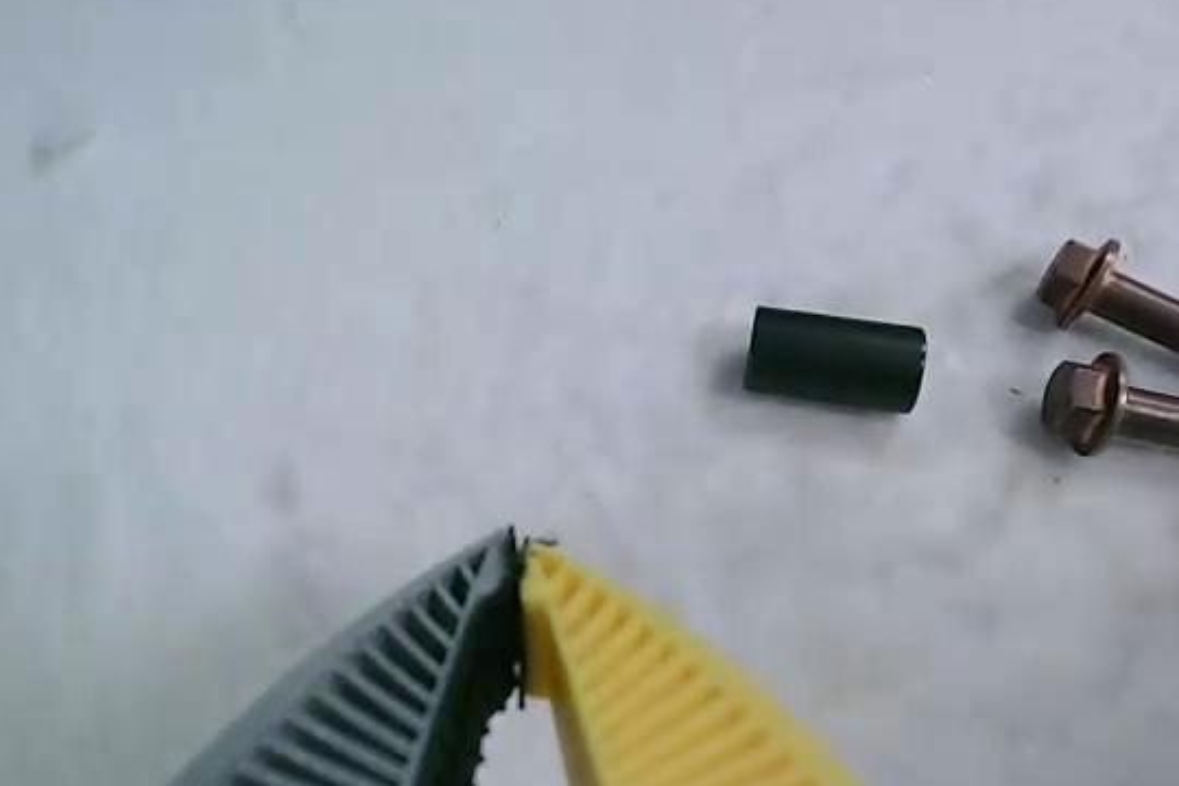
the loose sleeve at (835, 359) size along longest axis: 32 millimeters
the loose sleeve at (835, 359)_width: 17 millimeters
